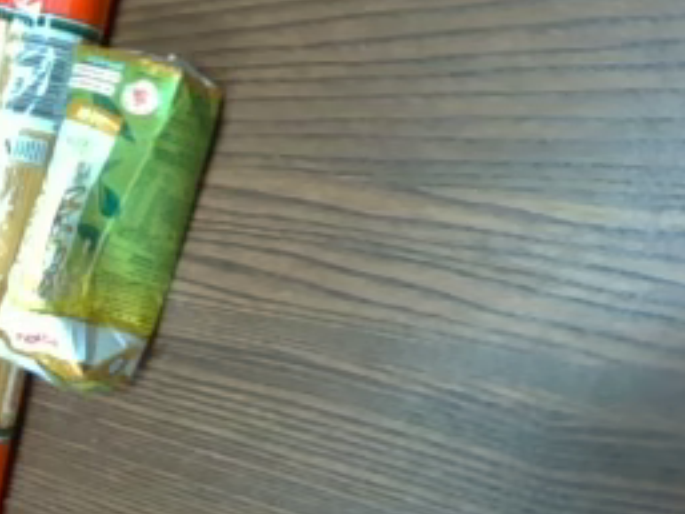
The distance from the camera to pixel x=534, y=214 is 31.5 centimetres.
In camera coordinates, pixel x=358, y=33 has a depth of 34.2 centimetres.
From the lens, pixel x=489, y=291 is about 32.0 centimetres away.
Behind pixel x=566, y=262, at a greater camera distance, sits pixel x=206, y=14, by 5.4 centimetres.
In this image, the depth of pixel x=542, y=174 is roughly 31.5 centimetres.
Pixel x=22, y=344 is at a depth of 33.0 centimetres.
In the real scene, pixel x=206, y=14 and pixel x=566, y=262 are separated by 18.2 centimetres, point to point.
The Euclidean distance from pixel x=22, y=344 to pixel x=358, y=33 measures 18.0 centimetres.
